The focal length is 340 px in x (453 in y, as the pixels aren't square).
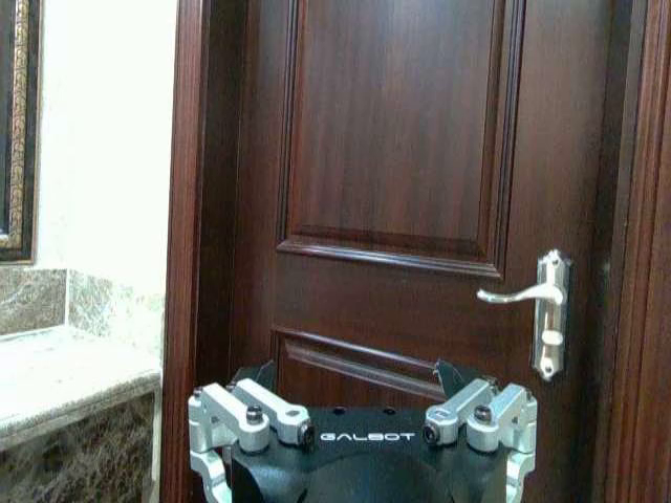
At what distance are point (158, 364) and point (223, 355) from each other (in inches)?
5.14

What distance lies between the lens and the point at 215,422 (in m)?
0.150

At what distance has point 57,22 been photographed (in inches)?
32.57

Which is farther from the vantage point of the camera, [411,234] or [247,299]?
[247,299]

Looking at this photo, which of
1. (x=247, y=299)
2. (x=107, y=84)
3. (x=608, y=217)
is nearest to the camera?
(x=608, y=217)

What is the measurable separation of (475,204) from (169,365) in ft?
2.081

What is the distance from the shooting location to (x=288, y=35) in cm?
71.7

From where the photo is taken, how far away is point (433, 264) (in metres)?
0.590

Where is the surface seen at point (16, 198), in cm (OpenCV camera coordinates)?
(-71.3, -9.2, 75.2)

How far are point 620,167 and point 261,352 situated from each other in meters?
0.650

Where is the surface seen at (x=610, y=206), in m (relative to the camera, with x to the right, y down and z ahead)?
(0.338, -0.045, 0.426)

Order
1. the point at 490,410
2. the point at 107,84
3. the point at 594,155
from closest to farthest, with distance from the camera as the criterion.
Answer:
the point at 490,410 < the point at 594,155 < the point at 107,84

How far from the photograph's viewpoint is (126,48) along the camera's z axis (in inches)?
31.64

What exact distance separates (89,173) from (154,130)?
239 millimetres

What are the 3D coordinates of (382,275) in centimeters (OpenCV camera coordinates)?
(7.8, 2.7, 63.0)

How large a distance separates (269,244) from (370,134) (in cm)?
27.4

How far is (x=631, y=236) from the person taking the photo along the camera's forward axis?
39.1cm

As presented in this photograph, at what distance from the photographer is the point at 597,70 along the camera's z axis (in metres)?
0.486

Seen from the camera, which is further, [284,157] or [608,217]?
[284,157]

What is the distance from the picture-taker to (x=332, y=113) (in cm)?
67.3

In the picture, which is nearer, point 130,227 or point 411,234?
point 411,234

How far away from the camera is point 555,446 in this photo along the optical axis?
1.661 ft

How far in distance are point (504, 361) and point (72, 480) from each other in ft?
2.470
